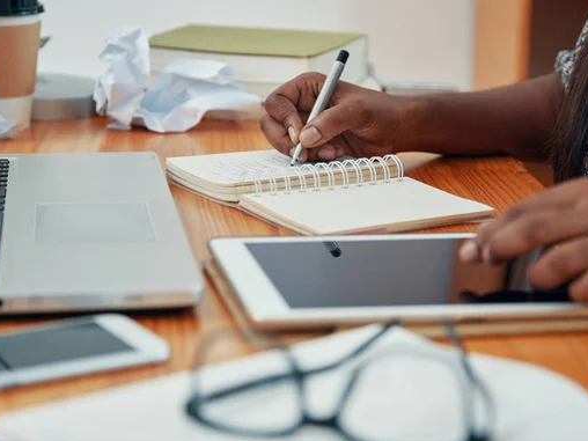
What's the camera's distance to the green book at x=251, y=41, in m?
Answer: 1.367
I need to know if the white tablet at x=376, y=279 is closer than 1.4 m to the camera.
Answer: Yes
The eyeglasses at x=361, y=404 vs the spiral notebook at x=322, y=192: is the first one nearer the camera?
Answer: Yes
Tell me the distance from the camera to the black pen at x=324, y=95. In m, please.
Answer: 1.097
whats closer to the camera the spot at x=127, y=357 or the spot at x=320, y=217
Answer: spot at x=127, y=357
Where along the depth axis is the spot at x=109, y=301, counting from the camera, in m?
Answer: 0.782
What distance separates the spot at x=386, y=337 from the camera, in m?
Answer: 0.715
